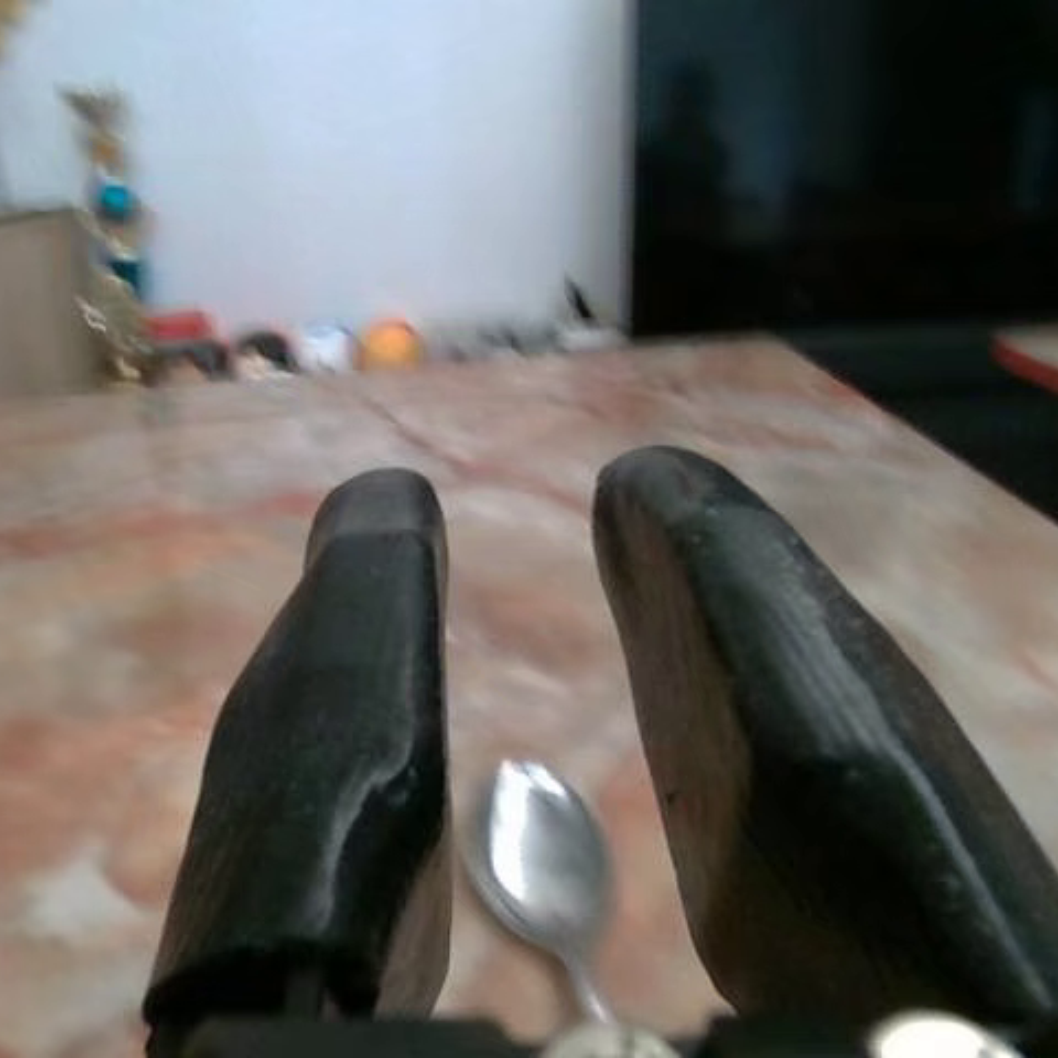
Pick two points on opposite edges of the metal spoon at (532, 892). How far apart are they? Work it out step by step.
Actual span ≈ 4.0 cm
Edge pixels: (477, 893), (612, 891)
Span in the image = √((612 − 477)² + (893 − 891)²) = 135 px
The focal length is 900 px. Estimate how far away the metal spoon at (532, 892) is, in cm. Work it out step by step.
Distance from the camera = focal length × actual span / span in the image = 900 × 4.0 / 135 = 26.7 cm
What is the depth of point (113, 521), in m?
0.60
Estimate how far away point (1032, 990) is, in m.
0.06
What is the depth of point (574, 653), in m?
0.39
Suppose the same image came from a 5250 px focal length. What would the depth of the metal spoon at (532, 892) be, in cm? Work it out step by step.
Distance from the camera = focal length × actual span / span in the image = 5250 × 4.0 / 135 = 155.6 cm
